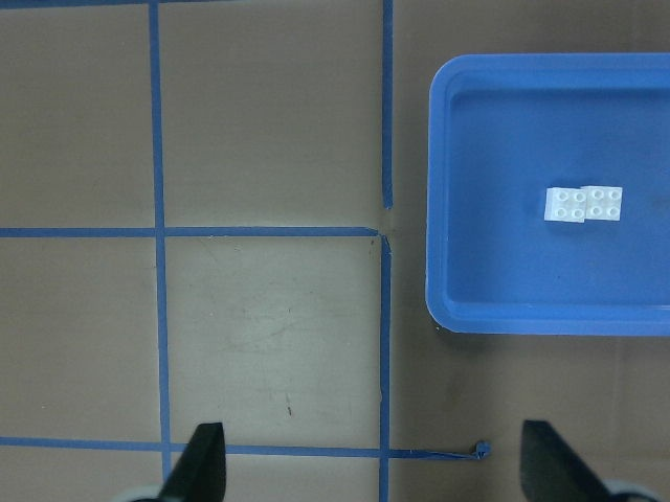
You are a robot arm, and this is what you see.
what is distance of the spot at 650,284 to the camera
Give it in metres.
Approximately 0.494 metres.
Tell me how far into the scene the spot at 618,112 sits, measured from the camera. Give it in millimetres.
Approximately 482 millimetres.
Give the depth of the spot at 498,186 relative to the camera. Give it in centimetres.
Approximately 49.5 centimetres.
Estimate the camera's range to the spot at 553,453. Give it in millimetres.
Approximately 125 millimetres.
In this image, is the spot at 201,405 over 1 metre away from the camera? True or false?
False.
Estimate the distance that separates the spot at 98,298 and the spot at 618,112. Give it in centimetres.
Approximately 57.5 centimetres.
